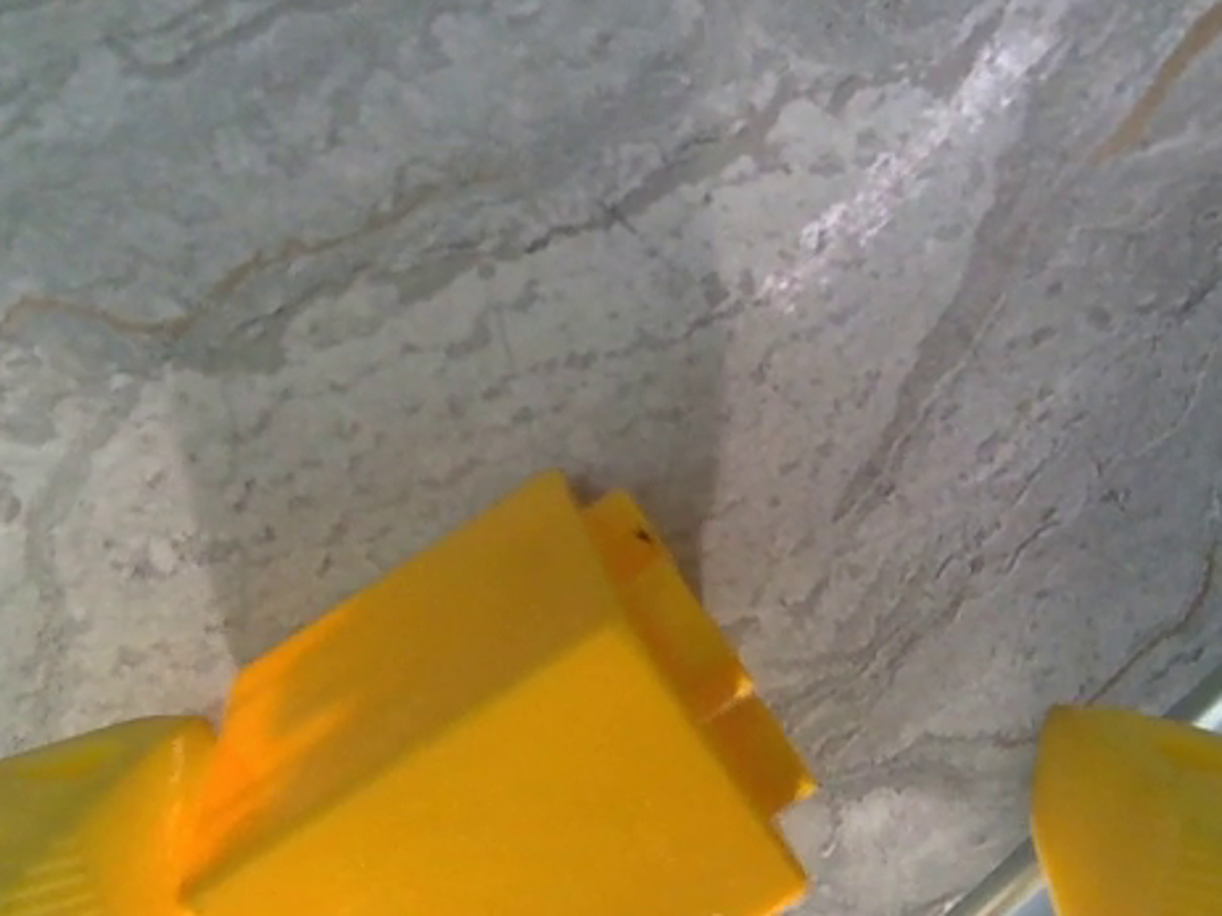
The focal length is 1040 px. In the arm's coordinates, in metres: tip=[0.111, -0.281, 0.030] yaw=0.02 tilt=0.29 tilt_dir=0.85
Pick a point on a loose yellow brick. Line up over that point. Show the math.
Loose yellow brick: at (515, 774)
Going straight down, the gripper lands at: (621, 768)
Error right in the picture ≈ -0.010 m
Error up in the picture ≈ 0.010 m
Picture right, in the arm's axes = (cos(yaw), sin(yaw)) = (cos(0.02), sin(0.02)) = (1.000, 0.020)
Picture up, in the arm's axes = (-sin(yaw), cos(yaw)) = (-0.020, 1.000)
Move = error right × picture right + error up × picture up = -0.010 × (1.000, 0.020) + 0.010 × (-0.020, 1.000) = (-0.010, 0.010) m
Goal = tip + move = (0.111, -0.281) + (-0.010, 0.010) = (0.101, -0.271) m
Distance to move = √((-0.010)² + 0.010²) = 0.014 m
Lined up before the move (within 0.02 m)? 0.014 < 0.02, so yes
